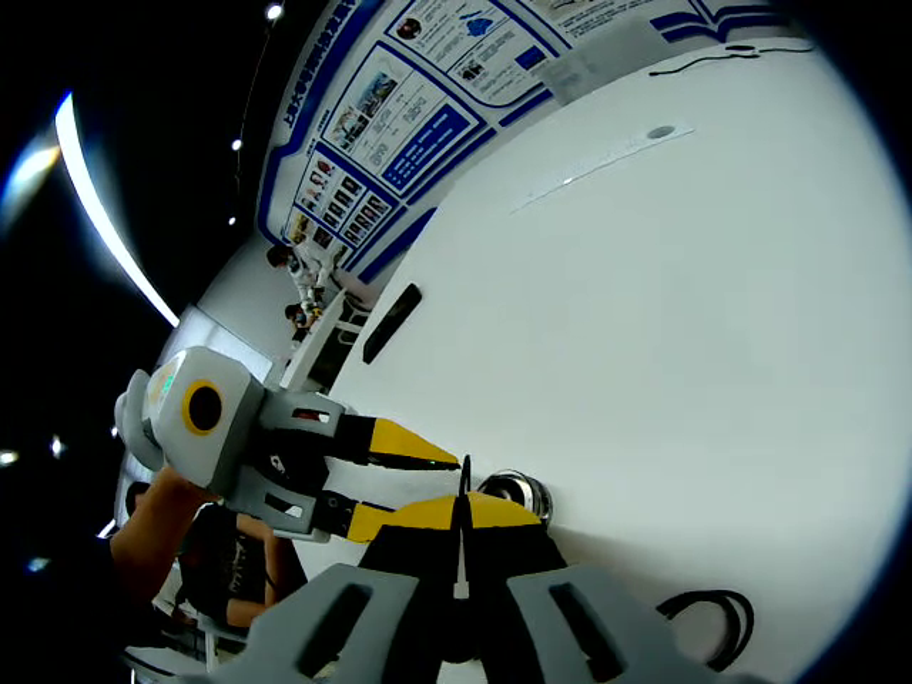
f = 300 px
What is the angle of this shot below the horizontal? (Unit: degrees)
About 27 deg.
